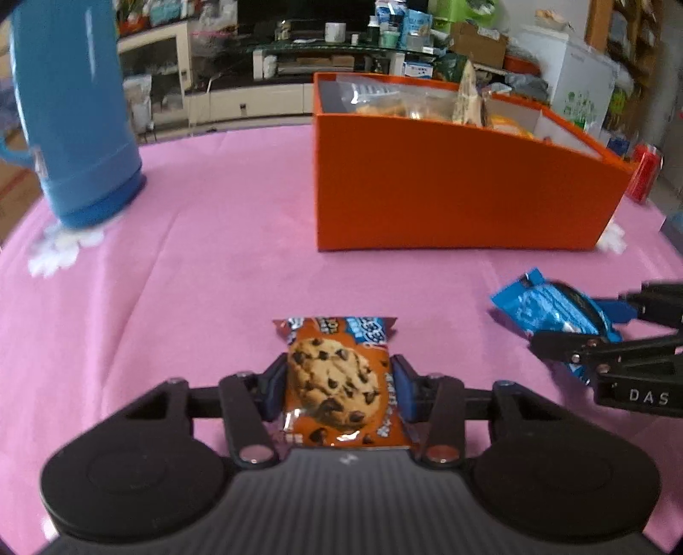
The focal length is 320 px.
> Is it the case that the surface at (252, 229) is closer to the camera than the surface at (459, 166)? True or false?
false
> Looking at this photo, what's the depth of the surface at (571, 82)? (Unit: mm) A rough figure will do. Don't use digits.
one thousand two hundred twelve millimetres
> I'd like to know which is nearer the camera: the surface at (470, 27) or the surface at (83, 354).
the surface at (83, 354)
